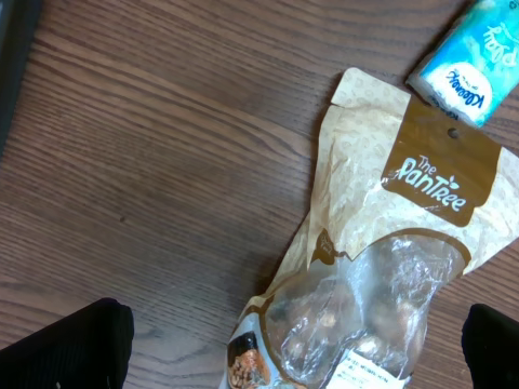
Query: Which way and how far, horizontally and vertically, to line the fingers up with the mint-green packet? Answer in cm.
Result: 12.0 right, 6.1 up
Query: For this image, determine the depth of the mint-green packet. Answer in cm. Digits only.
Result: 20.7
